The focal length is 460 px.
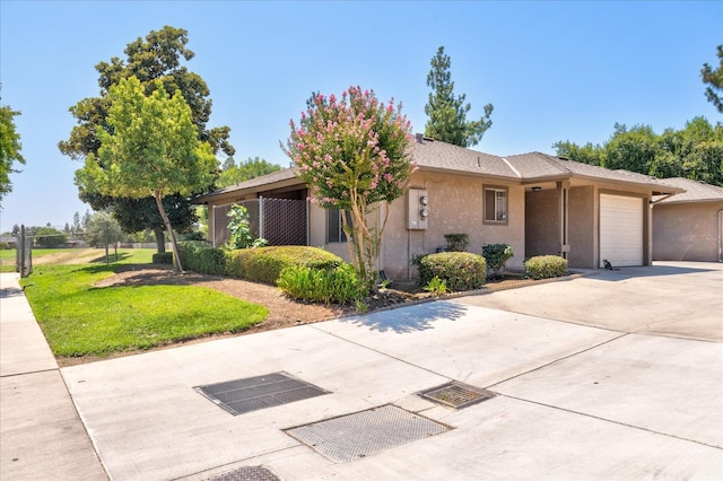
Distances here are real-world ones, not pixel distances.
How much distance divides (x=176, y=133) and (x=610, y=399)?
1321 cm

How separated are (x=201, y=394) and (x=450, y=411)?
8.57 ft

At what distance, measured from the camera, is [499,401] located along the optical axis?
4414 mm

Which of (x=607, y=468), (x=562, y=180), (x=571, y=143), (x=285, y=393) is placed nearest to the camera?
(x=607, y=468)

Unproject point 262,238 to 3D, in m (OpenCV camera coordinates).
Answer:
(-2.95, -0.05, 13.60)

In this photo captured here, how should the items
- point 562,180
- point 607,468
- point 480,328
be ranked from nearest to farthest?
point 607,468 < point 480,328 < point 562,180

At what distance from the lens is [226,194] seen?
59.4 feet

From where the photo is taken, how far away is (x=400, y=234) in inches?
477

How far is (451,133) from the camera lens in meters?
29.6

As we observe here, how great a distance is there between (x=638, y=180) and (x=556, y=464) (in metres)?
16.6

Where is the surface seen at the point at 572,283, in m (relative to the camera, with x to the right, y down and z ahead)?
(5.20, 1.07, 11.27)

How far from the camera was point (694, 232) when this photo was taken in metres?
19.5

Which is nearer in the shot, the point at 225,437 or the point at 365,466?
the point at 365,466

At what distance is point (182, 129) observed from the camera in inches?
545

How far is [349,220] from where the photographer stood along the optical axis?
12047mm

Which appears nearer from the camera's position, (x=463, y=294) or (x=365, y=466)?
(x=365, y=466)

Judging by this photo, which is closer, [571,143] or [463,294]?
[463,294]

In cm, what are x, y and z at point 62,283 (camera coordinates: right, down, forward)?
(-913, 133, 1395)

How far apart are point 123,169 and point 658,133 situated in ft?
129

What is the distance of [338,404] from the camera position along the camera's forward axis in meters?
4.52

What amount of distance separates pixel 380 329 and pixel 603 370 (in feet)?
10.9

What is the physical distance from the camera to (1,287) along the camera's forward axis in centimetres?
1490

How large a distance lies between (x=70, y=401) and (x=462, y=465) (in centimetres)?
406
